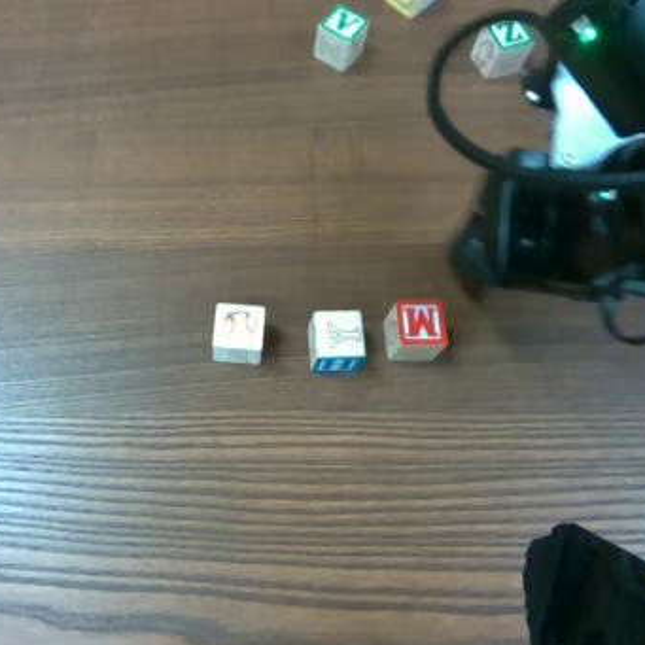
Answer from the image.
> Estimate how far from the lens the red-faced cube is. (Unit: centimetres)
37.7 centimeters
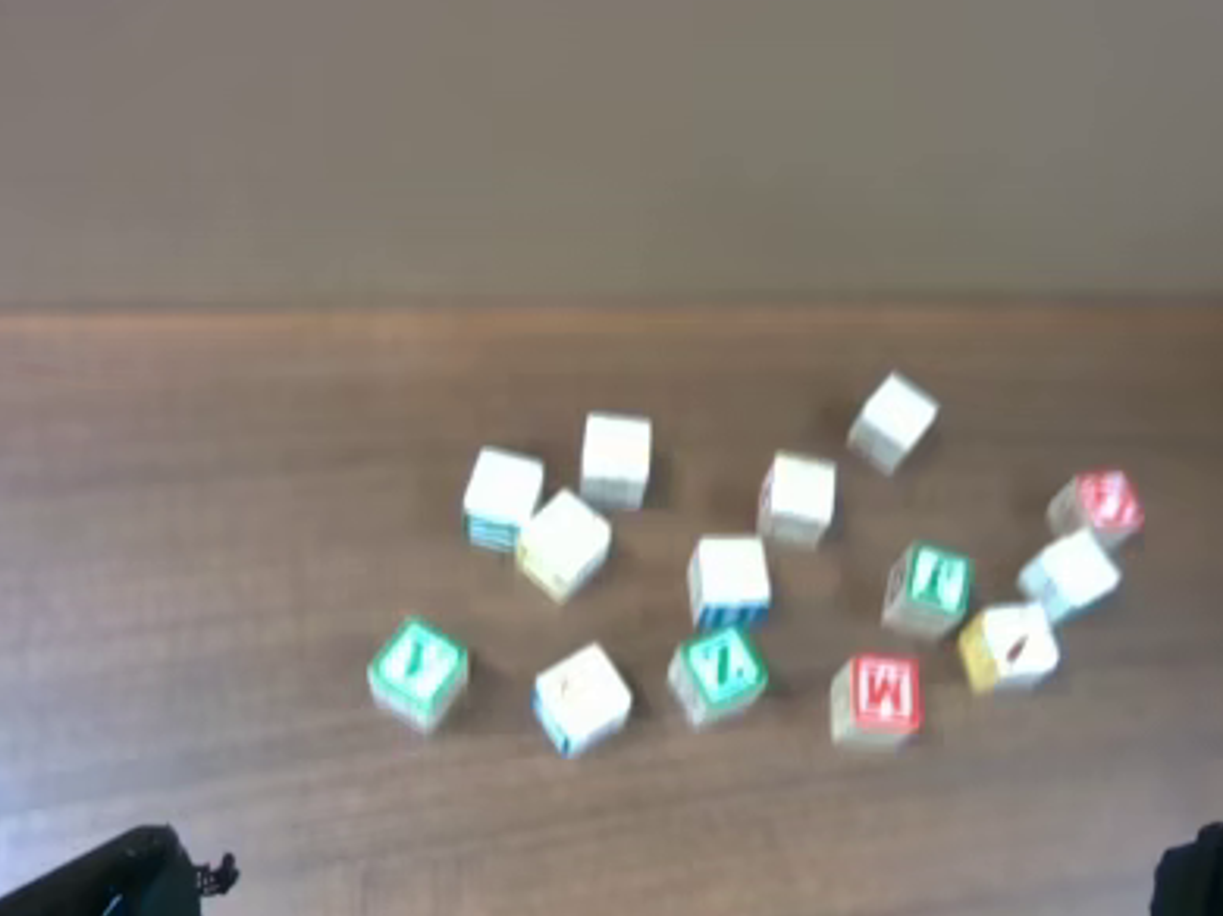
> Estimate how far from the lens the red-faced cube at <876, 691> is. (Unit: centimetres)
43.7 centimeters
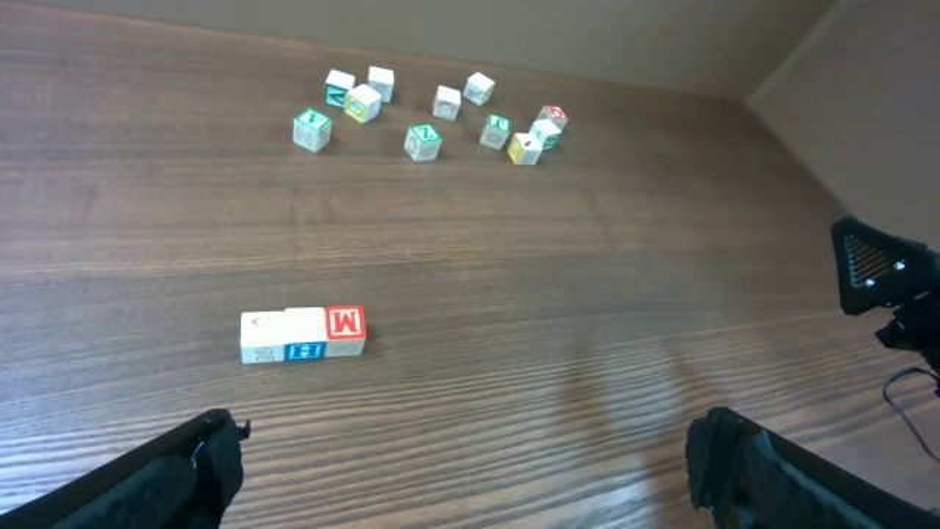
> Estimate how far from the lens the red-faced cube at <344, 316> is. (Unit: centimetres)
38.1 centimeters
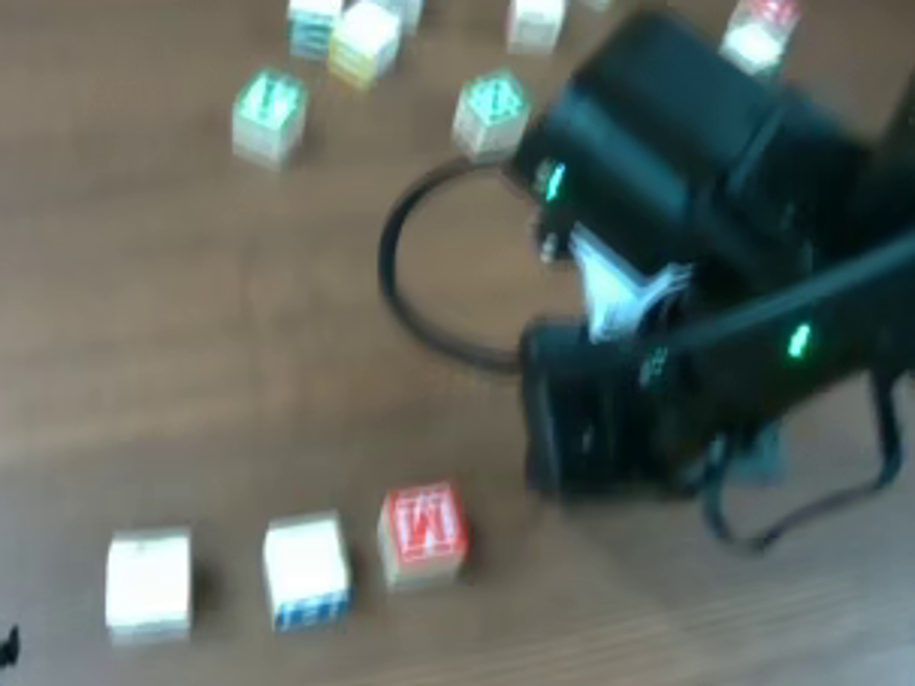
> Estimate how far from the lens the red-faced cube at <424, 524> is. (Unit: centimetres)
41.1 centimeters
